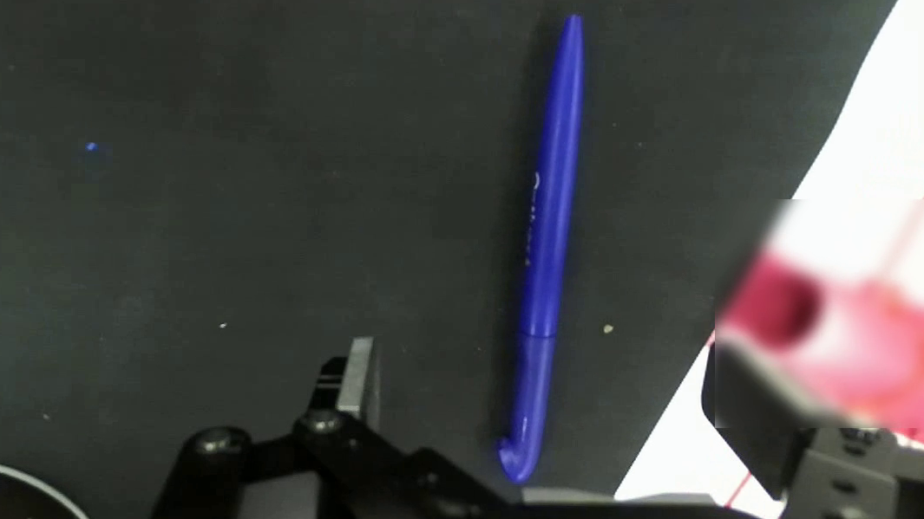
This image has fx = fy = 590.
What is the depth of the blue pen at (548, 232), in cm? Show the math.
Actual size ≈ 13.9 cm
Opposite edges: (515, 483), (577, 15)
Size in the image = sqrt((577 - 515)^2 + (483 - 15)^2) = 472 px
Depth = focal length * actual size / size in the image = 590 * 13.9 / 472 = 17.4 cm
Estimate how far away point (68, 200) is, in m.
0.160
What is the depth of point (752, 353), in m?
0.144
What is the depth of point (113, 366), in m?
0.175
